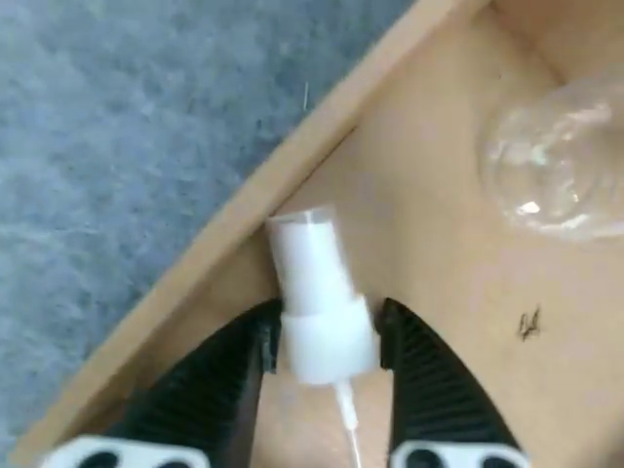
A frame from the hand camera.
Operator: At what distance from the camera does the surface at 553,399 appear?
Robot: 12.8 centimetres
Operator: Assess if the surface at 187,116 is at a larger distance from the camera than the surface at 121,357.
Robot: yes
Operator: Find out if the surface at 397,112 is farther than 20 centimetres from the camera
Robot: no
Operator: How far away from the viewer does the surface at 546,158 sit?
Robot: 12.2 centimetres
